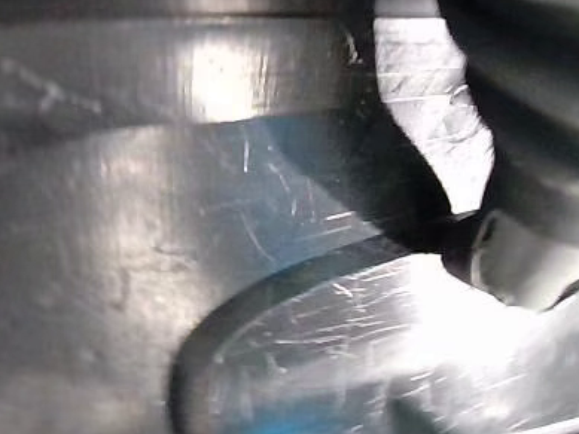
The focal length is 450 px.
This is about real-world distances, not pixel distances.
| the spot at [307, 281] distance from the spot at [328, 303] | 0.8 cm |
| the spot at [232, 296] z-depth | 9.8 cm |
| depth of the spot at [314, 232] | 9.6 cm |
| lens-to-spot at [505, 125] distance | 6.3 cm |
